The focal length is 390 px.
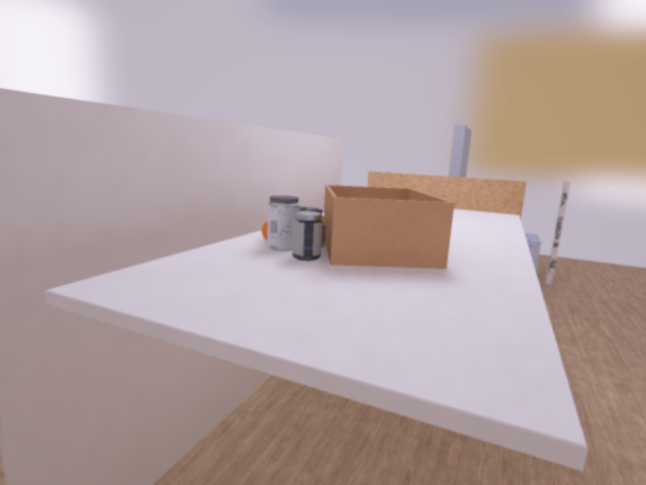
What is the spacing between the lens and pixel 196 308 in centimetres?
67.9

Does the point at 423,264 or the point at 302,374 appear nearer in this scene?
the point at 302,374

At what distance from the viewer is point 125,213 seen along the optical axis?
1.093 m

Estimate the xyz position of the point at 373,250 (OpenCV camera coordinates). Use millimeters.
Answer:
(128, 19, 984)

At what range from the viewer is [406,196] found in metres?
1.353

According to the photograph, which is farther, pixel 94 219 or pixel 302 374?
pixel 94 219

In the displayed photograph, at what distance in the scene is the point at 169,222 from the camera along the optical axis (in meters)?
1.243

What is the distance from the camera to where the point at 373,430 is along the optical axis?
164.8 centimetres

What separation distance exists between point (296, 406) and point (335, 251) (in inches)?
42.95

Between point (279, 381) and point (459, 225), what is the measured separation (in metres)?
1.154

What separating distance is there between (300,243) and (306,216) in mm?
70

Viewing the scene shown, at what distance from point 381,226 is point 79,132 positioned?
2.518 feet

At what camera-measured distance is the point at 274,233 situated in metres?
1.093

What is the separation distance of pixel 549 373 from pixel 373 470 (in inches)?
44.76

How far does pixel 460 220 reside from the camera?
71.84 inches

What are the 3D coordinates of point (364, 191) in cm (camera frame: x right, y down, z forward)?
(14.4, -17.5, 134.2)

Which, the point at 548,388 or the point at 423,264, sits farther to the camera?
the point at 423,264

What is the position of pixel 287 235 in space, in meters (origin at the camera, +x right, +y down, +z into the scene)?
(-0.100, -0.018, 1.091)

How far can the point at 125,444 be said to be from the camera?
47.34 inches

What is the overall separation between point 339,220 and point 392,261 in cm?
17.1

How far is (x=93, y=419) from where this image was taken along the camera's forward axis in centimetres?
108.7
